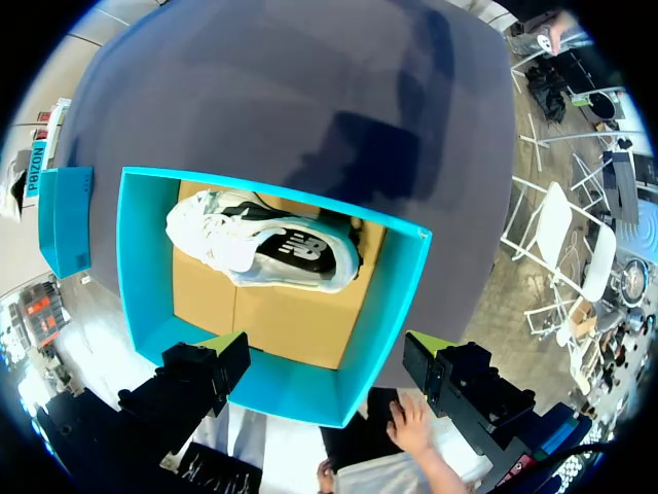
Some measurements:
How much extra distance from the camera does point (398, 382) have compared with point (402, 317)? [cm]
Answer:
Around 19cm, I think.
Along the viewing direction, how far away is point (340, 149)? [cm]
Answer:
Roughly 30cm from the viewpoint.
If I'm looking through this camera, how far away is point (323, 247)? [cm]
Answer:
The camera is 28cm from point (323, 247).
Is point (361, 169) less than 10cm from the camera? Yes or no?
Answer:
No.
